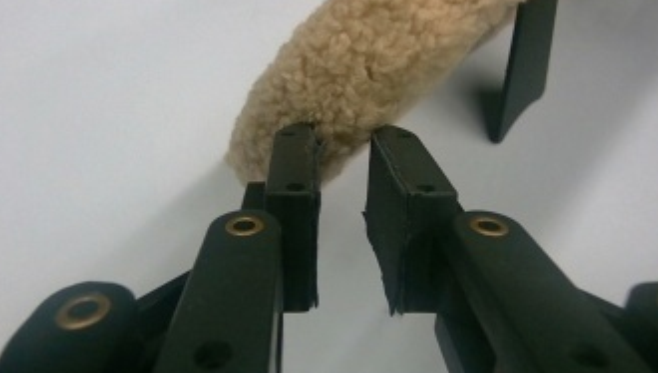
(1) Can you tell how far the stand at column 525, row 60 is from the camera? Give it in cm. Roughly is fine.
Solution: 21 cm
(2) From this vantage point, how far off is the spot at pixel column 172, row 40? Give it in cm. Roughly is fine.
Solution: 23 cm
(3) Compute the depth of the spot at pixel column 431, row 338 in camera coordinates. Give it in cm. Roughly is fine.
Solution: 17 cm
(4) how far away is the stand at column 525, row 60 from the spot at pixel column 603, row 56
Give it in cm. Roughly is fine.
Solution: 10 cm
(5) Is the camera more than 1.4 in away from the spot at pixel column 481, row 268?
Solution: yes
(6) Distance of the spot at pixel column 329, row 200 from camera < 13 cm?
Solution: no
